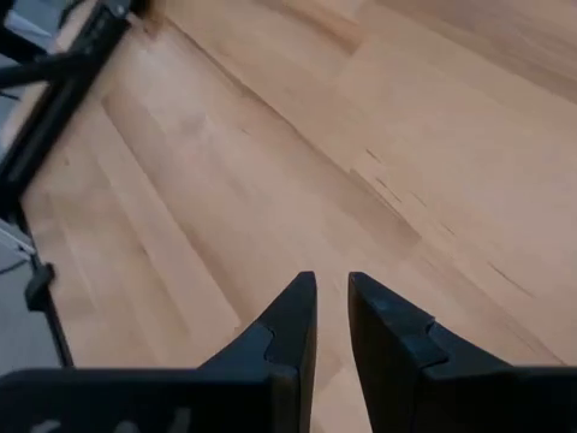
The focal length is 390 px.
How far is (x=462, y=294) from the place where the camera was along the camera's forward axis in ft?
0.732

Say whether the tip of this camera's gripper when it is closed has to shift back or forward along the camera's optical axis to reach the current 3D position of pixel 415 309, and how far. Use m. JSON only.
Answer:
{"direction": "back", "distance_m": 0.029}

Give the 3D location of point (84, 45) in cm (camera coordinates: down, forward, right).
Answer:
(-21.9, 50.4, -26.0)

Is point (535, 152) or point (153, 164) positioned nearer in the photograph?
point (535, 152)

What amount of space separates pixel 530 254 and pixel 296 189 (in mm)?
163

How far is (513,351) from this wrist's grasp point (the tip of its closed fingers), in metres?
0.151

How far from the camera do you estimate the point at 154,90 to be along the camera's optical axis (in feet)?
1.458

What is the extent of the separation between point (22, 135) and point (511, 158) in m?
0.620

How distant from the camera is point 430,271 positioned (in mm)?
236

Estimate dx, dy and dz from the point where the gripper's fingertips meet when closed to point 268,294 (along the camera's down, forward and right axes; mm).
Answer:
(39, 187, -28)

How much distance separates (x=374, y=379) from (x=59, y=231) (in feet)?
1.658

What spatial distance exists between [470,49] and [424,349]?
251 millimetres

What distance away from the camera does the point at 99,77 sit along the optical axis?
524 millimetres

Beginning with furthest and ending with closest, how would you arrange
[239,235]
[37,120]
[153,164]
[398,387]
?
[37,120]
[153,164]
[239,235]
[398,387]

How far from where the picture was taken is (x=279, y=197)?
31.1cm

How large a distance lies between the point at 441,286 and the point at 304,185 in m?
0.124

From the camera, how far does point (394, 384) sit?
0.229 ft

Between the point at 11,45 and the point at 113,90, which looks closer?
the point at 113,90

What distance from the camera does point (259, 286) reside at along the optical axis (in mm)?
302

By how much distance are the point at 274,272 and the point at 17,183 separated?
46.1cm

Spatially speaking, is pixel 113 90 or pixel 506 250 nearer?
pixel 506 250

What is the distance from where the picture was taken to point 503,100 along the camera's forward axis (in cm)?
23.5

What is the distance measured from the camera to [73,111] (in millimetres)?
537

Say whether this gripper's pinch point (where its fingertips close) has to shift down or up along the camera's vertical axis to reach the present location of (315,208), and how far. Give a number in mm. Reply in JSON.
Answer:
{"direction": "up", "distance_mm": 25}

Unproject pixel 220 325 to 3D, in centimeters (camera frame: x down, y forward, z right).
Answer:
(8.7, 31.5, -5.4)

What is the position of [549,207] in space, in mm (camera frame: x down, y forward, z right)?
(-5, 209, 143)

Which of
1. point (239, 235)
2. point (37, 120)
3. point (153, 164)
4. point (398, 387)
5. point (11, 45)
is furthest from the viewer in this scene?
point (11, 45)
